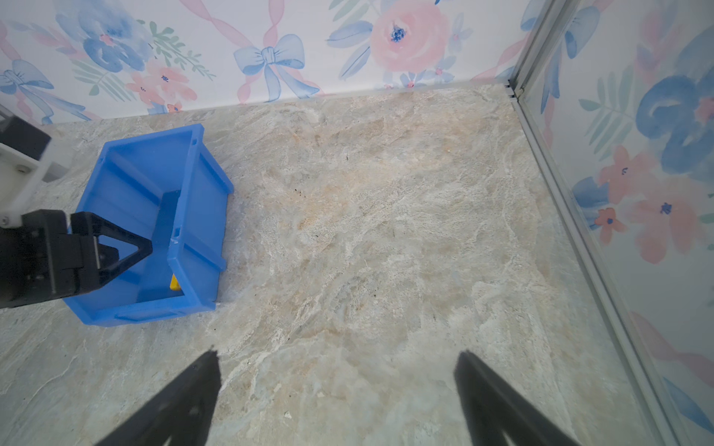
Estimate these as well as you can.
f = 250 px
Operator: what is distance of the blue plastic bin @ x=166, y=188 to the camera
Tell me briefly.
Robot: Around 45.9 centimetres.
